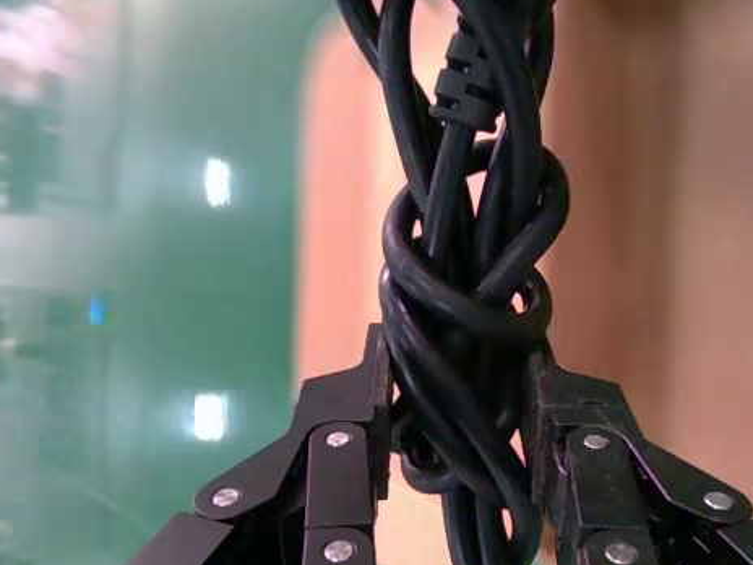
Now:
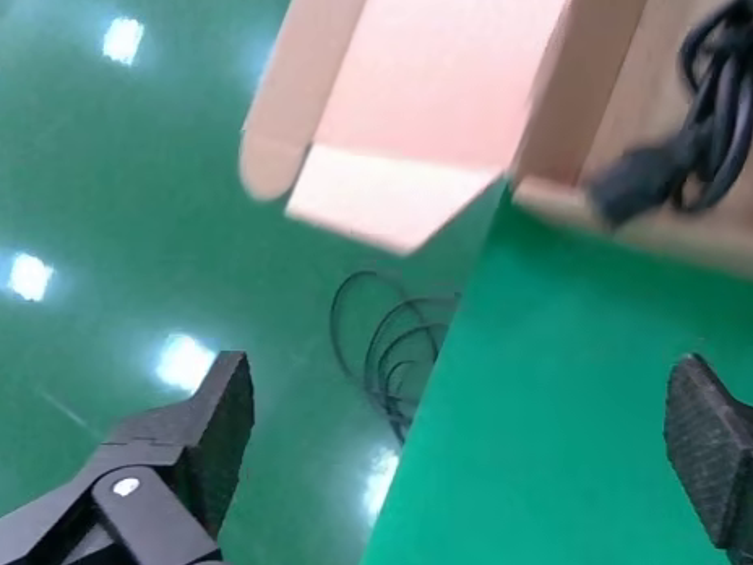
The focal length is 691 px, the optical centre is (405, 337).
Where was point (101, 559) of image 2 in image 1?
on the gripper
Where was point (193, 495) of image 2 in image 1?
on the gripper
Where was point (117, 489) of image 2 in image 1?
on the gripper
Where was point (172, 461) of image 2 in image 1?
on the gripper
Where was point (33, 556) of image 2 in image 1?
on the gripper
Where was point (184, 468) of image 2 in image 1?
on the gripper
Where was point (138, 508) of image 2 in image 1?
on the gripper
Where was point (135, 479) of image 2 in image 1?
on the gripper
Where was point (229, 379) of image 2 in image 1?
on the gripper
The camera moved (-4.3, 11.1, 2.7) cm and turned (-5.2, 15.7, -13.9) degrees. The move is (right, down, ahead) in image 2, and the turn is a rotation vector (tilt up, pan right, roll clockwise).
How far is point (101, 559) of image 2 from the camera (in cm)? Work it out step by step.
Match in image 1: it moves with the camera, so can't triangulate
Depth by eye ≈ 10.0 cm
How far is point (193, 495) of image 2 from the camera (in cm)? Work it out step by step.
Match in image 1: it moves with the camera, so can't triangulate
Depth by eye ≈ 12.4 cm
